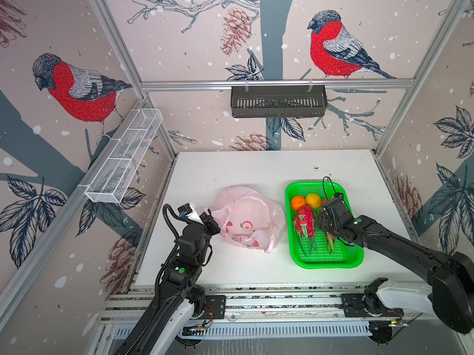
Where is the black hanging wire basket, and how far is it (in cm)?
(309, 100), 97.4 cm
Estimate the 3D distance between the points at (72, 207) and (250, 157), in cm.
83.3
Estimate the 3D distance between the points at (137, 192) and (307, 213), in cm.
75.2
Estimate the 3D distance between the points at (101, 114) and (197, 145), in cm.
52.6
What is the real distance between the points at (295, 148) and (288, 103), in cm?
28.5
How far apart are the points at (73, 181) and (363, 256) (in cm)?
98.1
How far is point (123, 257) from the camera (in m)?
0.85
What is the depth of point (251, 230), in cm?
93.1
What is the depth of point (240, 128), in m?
1.19
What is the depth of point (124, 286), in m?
0.84
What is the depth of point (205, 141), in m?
1.24
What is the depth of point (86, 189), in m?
0.64
